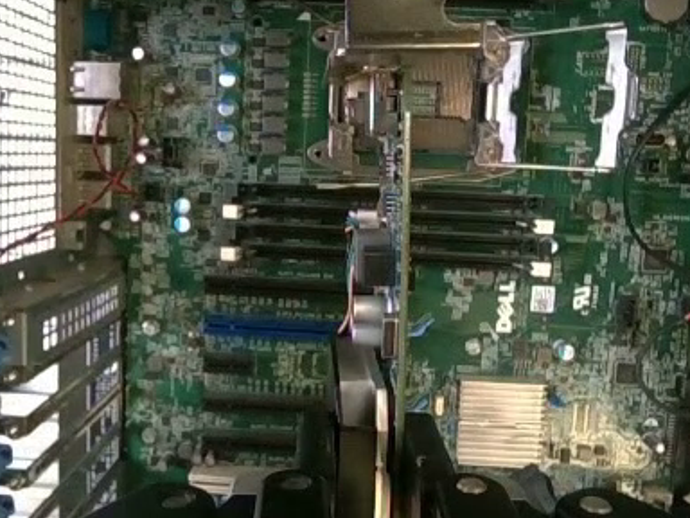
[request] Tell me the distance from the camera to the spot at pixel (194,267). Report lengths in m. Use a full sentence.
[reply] The photo places the spot at pixel (194,267) at a depth of 0.356 metres.
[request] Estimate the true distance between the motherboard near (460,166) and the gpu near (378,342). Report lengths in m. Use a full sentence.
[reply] A straight line from the motherboard near (460,166) to the gpu near (378,342) would be 0.202 metres long.
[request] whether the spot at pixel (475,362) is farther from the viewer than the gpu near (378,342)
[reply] yes
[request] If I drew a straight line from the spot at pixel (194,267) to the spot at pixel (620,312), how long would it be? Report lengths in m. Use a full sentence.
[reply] A straight line from the spot at pixel (194,267) to the spot at pixel (620,312) would be 0.212 metres long.
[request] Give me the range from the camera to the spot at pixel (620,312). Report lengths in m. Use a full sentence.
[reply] Relative to the camera, the spot at pixel (620,312) sits at a depth of 0.351 metres.
